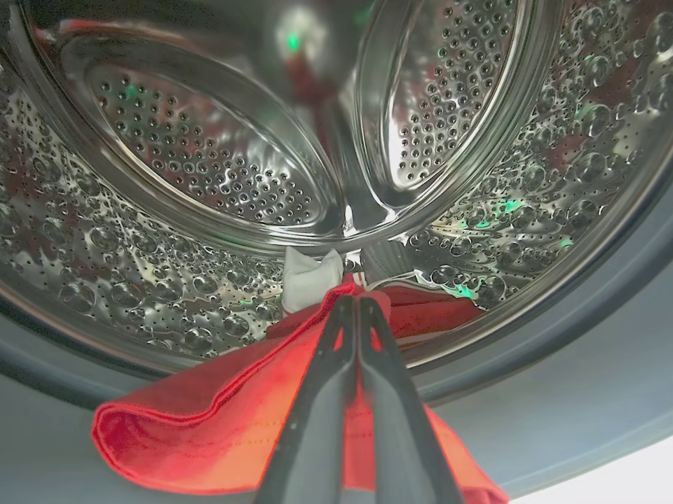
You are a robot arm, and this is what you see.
The 3D distance between the drum at [184, 155] and the surface at [595, 89] comes to 0.430 m.
Comparing the surface at [22, 376] with the drum at [184, 155], the object at greater depth is the drum at [184, 155].
The distance of the surface at [463, 411] from the surface at [154, 275] is about 0.315 m.
